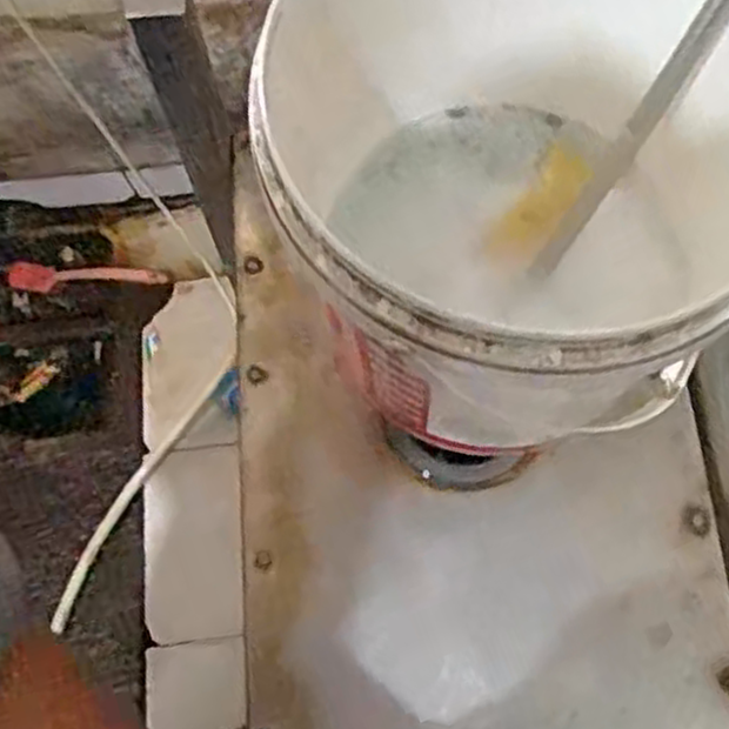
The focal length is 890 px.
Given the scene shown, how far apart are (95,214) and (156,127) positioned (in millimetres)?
235

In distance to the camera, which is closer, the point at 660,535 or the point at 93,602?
the point at 660,535

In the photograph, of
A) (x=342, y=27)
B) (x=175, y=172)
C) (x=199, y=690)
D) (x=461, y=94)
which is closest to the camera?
(x=342, y=27)

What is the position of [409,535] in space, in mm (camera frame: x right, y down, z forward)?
(38, 140, 736)

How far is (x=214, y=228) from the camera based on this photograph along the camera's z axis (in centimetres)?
160.4

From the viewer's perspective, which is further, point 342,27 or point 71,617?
point 71,617

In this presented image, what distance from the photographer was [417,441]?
68.8 centimetres

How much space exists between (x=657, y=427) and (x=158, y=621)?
2.992 feet

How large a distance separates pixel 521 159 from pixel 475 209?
2.14 inches

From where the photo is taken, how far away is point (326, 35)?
612 millimetres

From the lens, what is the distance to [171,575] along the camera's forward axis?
54.80 inches

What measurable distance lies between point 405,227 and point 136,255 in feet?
3.479

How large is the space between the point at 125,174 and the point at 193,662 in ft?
2.508

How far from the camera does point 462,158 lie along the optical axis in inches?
27.14

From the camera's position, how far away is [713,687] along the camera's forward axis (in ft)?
2.102

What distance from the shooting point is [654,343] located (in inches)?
16.60

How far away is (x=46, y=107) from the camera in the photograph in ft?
4.329

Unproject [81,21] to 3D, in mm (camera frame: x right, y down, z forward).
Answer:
(-358, -438, 1166)

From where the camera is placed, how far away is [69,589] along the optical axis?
1.376 m

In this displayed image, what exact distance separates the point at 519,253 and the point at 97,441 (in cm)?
93.2

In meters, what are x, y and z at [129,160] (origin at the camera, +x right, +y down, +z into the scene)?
(-0.368, -0.324, 1.449)

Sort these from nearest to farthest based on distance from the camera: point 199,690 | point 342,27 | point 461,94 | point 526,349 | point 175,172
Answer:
point 526,349
point 342,27
point 461,94
point 199,690
point 175,172
